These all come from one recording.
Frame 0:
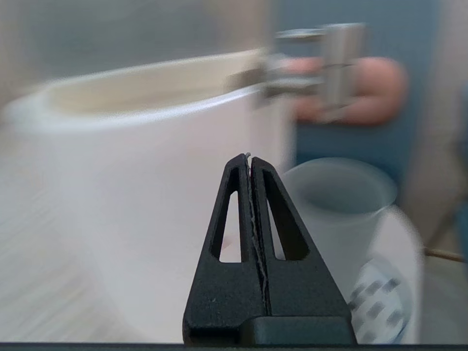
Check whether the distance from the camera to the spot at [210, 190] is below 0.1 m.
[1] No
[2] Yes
[1] No
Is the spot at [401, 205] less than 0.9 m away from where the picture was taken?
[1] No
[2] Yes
[1] No
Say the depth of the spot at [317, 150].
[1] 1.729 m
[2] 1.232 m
[2] 1.232 m
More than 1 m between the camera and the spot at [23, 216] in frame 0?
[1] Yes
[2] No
[2] No
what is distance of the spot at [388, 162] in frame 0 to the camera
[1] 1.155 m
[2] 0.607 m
[1] 1.155 m
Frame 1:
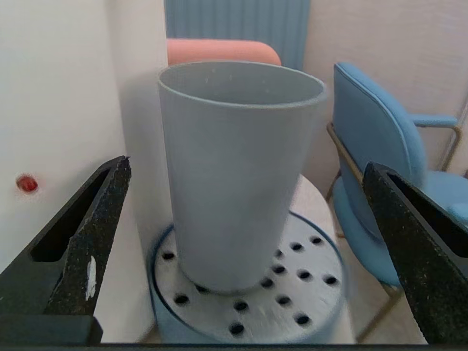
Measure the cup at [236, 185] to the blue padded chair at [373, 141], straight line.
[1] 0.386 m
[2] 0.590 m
[2] 0.590 m
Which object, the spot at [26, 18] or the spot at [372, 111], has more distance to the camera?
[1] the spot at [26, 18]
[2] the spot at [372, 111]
[2] the spot at [372, 111]
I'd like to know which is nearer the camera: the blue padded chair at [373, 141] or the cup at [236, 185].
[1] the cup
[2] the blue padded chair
[1] the cup
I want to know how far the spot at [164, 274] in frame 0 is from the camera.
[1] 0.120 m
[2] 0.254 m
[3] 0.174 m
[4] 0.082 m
[2] 0.254 m
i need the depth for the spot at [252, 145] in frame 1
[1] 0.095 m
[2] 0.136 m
[2] 0.136 m
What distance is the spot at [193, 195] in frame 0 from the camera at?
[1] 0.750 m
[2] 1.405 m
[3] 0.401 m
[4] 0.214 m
[4] 0.214 m
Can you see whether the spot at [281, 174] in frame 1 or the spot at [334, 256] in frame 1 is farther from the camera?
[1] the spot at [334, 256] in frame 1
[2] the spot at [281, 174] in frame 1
[1] the spot at [334, 256] in frame 1
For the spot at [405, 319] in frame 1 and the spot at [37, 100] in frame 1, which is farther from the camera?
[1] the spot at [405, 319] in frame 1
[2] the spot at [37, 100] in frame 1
[1] the spot at [405, 319] in frame 1
